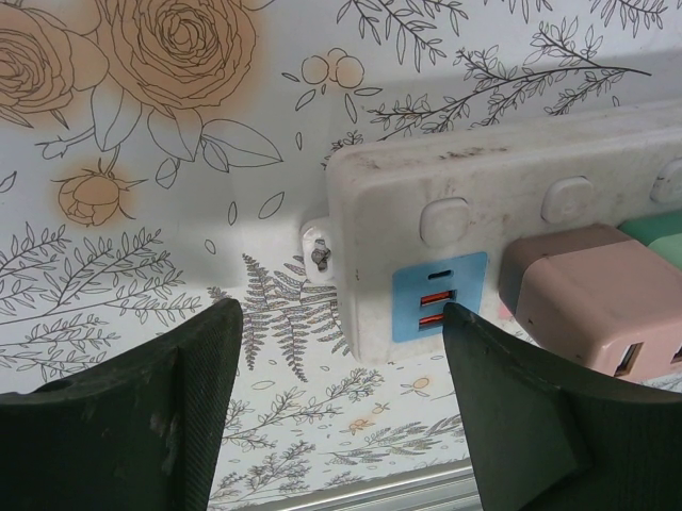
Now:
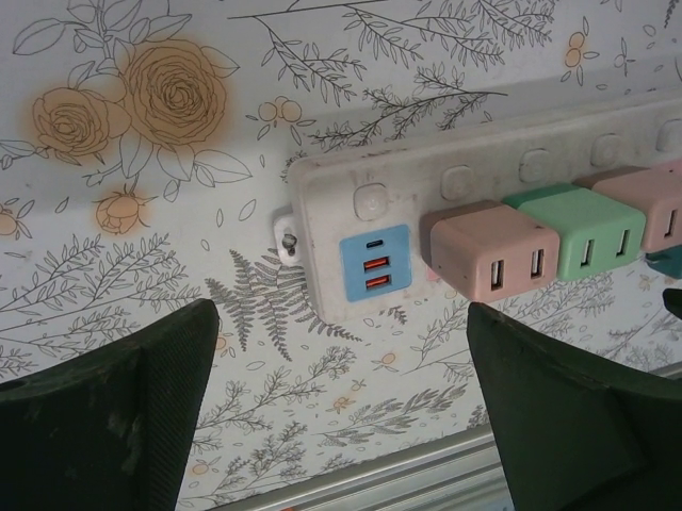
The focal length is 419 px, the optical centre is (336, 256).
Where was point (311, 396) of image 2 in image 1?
[325, 417]
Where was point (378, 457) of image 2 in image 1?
[390, 475]
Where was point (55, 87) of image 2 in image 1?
out of view
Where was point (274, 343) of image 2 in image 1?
[288, 362]
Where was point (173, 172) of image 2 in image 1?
[170, 148]
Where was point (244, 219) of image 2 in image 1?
[266, 218]
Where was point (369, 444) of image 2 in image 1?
[382, 463]
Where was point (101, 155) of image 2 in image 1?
[63, 115]
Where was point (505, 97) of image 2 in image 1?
[648, 77]
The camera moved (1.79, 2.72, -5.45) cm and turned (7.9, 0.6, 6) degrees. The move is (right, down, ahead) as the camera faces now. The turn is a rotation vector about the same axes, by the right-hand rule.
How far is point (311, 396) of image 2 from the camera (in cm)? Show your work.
In image 1: (325, 417)
Lens distortion: small
With the camera's turn undone = (325, 417) rotated by (-7.9, -0.6, -6) degrees = (341, 488)
Disparity in y = 488 - 396 = 92 px
Pixels from centre = 488 - 256 = 232 px
Depth = (focal length * move down - pixels from centre * move ahead) / disparity = (419 * 2.72 - 232 * (-5.45)) / 92 = (1139.68 - (-1264.4)) / 92 = 2404.08 / 92 = 26.1 cm
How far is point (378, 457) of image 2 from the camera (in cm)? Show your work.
In image 1: (390, 475)
Lens distortion: small
With the camera's turn undone = (390, 475) rotated by (-7.9, -0.6, -6) degrees = (418, 547)
Disparity in y = 547 - 457 = 90 px
Pixels from centre = 547 - 256 = 291 px
Depth = (focal length * move down - pixels from centre * move ahead) / disparity = (419 * 2.72 - 291 * (-5.45)) / 90 = (1139.68 - (-1585.95)) / 90 = 2725.63 / 90 = 30.3 cm
